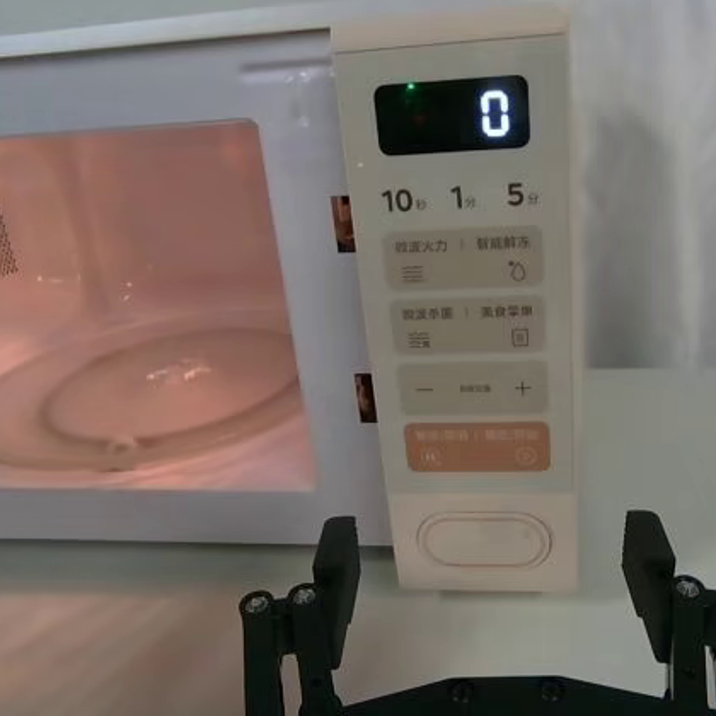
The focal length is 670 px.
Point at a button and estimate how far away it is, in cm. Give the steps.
Pixel: (454, 537)
Edges: (418, 539), (549, 539)
Span in pixels = 549 - 418 = 131 px
Physical span ≈ 5.6 cm
Distance = focal length × physical span / span in pixels = 670 × 5.6 / 131 = 28.6 cm
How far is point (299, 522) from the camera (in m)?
0.33
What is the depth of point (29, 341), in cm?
51.8
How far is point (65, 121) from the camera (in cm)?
24.4
